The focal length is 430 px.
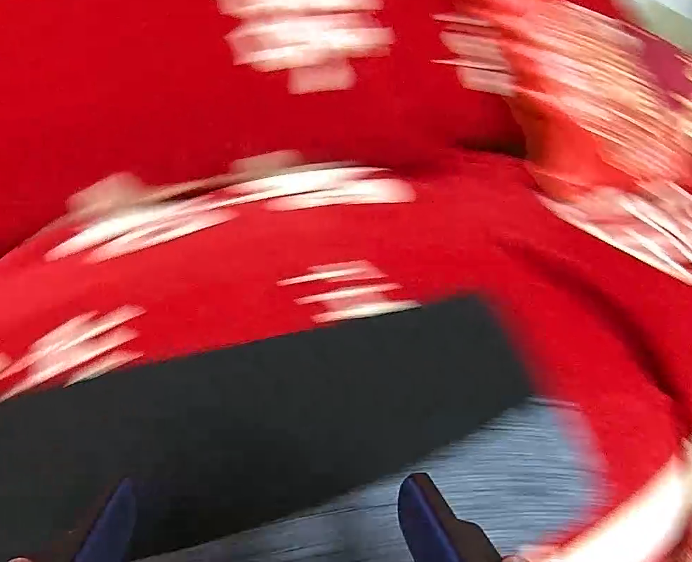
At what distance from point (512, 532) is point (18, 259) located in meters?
0.525

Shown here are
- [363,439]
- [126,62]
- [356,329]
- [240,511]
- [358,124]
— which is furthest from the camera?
[358,124]

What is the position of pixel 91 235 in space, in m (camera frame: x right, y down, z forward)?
(-0.276, -0.062, 0.422)

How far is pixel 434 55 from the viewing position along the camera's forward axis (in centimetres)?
53.6

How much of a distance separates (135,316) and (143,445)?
13.7cm

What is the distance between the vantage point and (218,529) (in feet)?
0.507

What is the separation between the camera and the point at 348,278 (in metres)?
0.330

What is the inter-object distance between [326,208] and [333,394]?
269mm

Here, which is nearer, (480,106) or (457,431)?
(457,431)

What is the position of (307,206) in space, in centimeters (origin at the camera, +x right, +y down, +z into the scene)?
(-3.8, -7.8, 45.0)

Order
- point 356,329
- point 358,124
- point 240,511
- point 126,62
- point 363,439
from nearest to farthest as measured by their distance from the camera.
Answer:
1. point 240,511
2. point 363,439
3. point 356,329
4. point 126,62
5. point 358,124

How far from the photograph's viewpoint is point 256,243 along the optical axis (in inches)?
14.98

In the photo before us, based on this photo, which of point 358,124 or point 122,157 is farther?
point 358,124

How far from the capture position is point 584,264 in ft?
1.261

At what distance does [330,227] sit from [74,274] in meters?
0.248

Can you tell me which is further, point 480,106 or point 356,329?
point 480,106

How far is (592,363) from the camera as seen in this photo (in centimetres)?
28.3

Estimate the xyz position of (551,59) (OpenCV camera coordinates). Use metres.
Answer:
(0.295, -0.318, 0.501)

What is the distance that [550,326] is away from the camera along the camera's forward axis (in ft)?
1.011

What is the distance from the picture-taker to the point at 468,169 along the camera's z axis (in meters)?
0.571

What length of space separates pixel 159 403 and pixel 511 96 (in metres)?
0.581

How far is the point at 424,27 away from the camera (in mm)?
520

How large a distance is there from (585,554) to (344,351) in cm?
18.7
